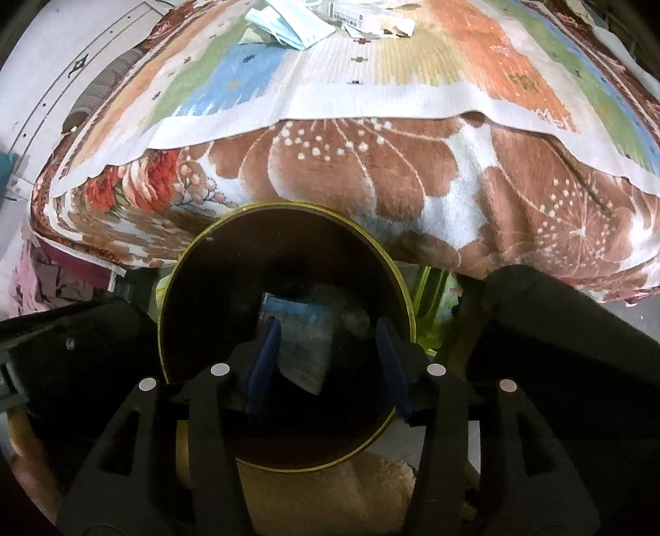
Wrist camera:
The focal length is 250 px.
how far between the bin at <173, 280> and the surface at <381, 202>
Round it.
22 centimeters

What's the range from the camera to the surface at <381, 202>? Round it.
19 centimeters

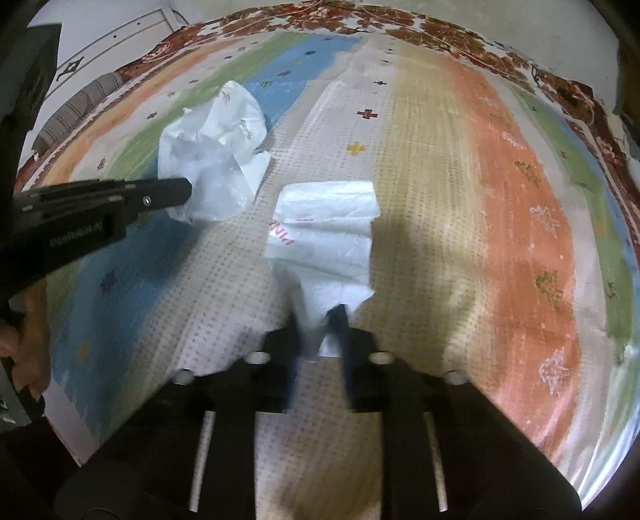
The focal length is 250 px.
how far between the flat wrapper at <326, 232> and the bed at <499, 192>
Round it.
16 centimeters

What's the range from the camera to the bed at <499, 192>? Round it.
17 centimeters

